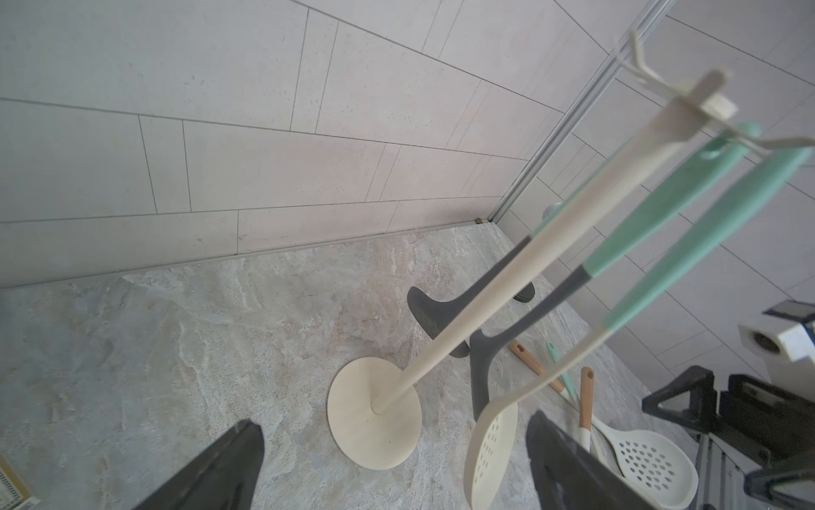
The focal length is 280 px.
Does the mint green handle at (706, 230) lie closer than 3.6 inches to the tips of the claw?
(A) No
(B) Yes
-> A
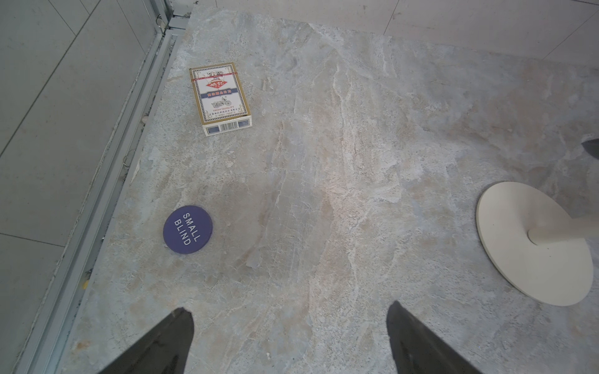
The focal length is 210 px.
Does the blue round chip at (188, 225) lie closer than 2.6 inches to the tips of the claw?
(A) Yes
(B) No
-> B
